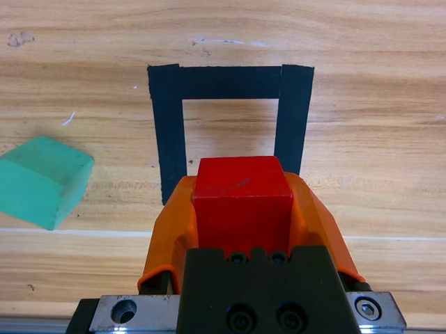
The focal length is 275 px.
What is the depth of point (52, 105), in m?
0.18
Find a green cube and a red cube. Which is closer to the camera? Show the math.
Green cube: at (41, 179), depth ~ 16.3 cm
Red cube: at (242, 202), depth ~ 11.3 cm
Depths: 11.3 < 16.3
Closer to the camera: red cube
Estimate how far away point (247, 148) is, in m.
0.19
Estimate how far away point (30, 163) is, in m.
0.17
